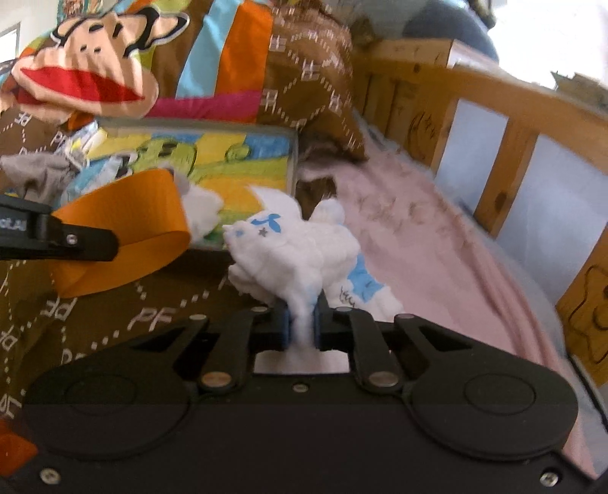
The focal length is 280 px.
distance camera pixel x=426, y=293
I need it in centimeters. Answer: It's 19.5cm away.
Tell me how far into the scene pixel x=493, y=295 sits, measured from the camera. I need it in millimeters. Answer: That's 194mm.
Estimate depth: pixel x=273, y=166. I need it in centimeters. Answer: Looks like 32.8cm.
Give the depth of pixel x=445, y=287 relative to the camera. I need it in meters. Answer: 0.202m, roughly.
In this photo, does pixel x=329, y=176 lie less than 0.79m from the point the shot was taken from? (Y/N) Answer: Y
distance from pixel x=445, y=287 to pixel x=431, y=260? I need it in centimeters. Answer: Approximately 3.2cm.
